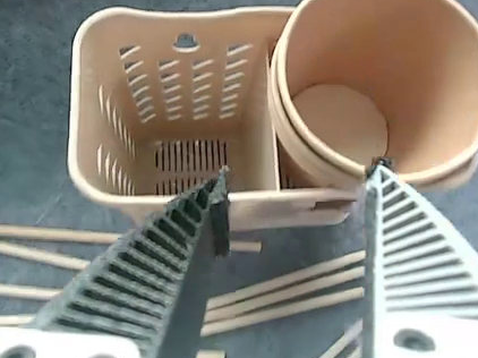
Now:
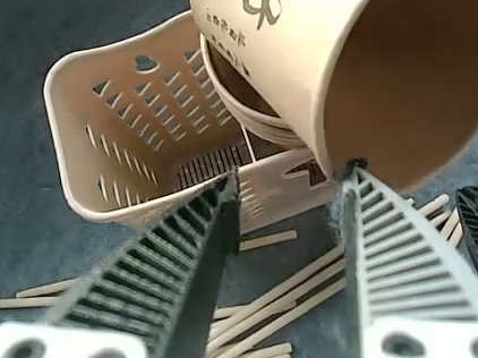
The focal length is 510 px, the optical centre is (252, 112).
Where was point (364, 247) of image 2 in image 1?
on the gripper
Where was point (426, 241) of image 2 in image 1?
on the gripper
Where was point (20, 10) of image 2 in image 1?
out of view
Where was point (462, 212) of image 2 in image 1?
hidden
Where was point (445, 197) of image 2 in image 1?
hidden
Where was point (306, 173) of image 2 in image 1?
[308, 207]
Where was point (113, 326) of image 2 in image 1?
on the gripper
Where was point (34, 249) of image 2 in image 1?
out of view
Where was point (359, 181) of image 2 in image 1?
on the gripper
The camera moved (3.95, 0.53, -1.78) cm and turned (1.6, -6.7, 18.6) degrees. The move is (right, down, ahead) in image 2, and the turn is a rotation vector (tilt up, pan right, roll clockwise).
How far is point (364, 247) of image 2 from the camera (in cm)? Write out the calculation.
Match in image 1: it moves with the camera, so can't triangulate
Estimated depth ≈ 9.8 cm
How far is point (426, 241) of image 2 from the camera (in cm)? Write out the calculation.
Match in image 1: it moves with the camera, so can't triangulate
Estimated depth ≈ 9.7 cm
